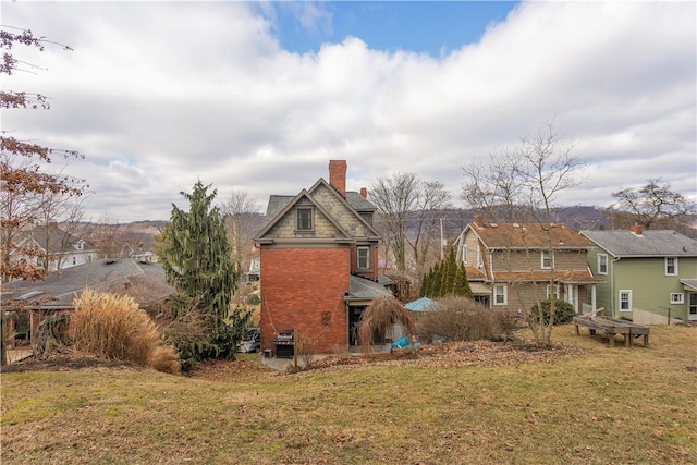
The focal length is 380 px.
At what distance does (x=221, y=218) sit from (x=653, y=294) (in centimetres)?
3054

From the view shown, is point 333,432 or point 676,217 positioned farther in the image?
point 676,217

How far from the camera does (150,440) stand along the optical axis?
17.7ft

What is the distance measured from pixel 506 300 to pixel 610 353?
1483 cm

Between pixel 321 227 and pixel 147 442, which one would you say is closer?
pixel 147 442

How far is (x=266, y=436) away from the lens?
5785 millimetres

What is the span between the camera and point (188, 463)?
15.8 feet

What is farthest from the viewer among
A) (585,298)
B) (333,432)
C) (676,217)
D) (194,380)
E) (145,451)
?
(676,217)

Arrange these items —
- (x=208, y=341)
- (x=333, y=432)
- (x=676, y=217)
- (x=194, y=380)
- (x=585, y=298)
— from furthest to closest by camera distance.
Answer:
(x=676, y=217) → (x=585, y=298) → (x=208, y=341) → (x=194, y=380) → (x=333, y=432)

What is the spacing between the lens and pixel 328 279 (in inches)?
734

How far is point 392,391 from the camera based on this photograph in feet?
27.1

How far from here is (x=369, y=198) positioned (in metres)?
50.6

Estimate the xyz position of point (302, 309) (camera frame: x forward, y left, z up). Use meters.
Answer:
(18.58, 2.29, -3.82)

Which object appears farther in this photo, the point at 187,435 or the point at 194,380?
the point at 194,380

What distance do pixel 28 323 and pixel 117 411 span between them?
17.5m

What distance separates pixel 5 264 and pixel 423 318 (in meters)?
13.3

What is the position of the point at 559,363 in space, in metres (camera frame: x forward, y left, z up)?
(10.81, -6.07, -3.76)

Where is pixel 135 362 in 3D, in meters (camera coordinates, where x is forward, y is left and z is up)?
(10.38, 5.88, -3.58)

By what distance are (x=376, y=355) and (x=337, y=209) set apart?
33.1 ft

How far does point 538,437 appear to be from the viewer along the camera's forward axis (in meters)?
6.00

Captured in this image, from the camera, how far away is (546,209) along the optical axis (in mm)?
13641

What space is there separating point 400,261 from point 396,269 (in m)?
1.36

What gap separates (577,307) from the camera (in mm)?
27859
